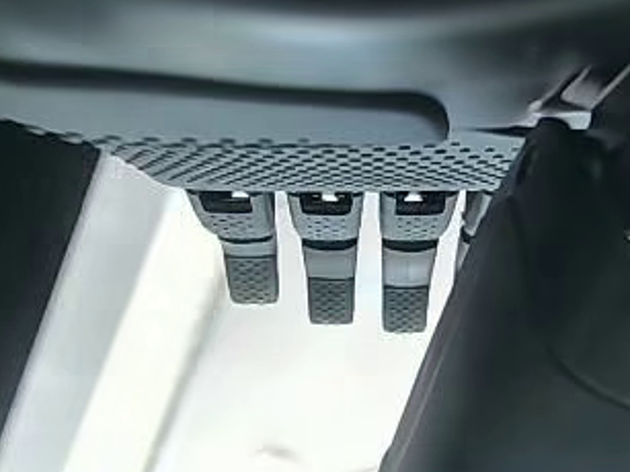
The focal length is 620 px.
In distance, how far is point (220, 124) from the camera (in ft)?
0.228

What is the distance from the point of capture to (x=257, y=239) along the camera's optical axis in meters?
0.171

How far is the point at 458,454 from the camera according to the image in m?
0.057

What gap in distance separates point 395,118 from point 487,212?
0.045 feet

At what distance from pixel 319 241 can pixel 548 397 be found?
12.7cm

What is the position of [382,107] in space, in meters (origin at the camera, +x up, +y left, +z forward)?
(0.012, -0.007, 0.063)

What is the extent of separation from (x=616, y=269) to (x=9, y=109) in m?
0.061

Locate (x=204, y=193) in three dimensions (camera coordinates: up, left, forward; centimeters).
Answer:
(0.9, 2.5, 14.9)

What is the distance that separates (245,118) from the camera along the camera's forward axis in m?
0.068

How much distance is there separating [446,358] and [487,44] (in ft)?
0.097

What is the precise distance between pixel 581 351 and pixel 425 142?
0.033 meters

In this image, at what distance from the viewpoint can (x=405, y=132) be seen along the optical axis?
2.75 inches

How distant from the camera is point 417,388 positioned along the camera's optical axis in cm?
6.6

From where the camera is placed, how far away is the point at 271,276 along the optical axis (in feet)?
0.628

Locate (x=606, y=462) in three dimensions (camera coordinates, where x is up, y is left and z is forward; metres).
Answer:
(-0.020, -0.026, 0.052)

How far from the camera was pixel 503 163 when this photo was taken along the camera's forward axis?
0.299 ft

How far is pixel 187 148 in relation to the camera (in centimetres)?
8.9

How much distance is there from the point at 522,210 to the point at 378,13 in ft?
0.067
